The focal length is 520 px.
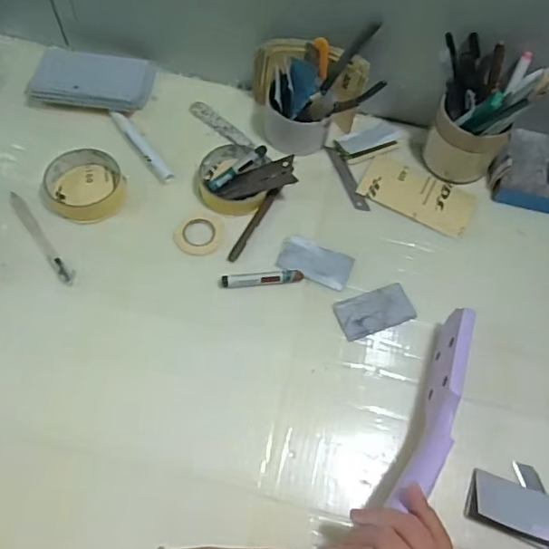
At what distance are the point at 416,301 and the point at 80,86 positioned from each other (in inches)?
18.27

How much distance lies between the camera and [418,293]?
540 mm

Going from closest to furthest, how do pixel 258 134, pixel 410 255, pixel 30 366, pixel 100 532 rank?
pixel 100 532
pixel 30 366
pixel 410 255
pixel 258 134

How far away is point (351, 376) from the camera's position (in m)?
0.50

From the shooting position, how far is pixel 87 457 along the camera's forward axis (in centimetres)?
47.3

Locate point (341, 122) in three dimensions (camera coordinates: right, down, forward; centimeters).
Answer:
(8.1, -18.2, 63.0)

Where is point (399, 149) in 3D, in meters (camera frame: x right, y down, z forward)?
(0.151, -0.151, 0.632)

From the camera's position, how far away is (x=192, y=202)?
573 mm

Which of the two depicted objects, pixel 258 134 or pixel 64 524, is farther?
pixel 258 134

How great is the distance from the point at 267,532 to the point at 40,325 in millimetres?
287

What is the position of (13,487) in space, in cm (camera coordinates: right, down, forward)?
(-22.7, 18.5, 45.6)

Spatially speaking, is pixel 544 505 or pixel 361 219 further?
pixel 361 219

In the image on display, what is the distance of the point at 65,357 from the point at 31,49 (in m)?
0.41

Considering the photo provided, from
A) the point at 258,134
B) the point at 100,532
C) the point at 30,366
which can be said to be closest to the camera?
the point at 100,532

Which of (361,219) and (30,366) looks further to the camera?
(361,219)

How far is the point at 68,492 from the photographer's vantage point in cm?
45.9

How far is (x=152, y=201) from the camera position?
1.879ft

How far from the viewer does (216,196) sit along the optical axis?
1.896 feet

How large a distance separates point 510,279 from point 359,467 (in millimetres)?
257

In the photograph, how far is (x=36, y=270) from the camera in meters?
0.53

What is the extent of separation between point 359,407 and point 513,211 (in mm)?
291

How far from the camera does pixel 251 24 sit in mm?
839

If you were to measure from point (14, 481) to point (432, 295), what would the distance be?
428mm
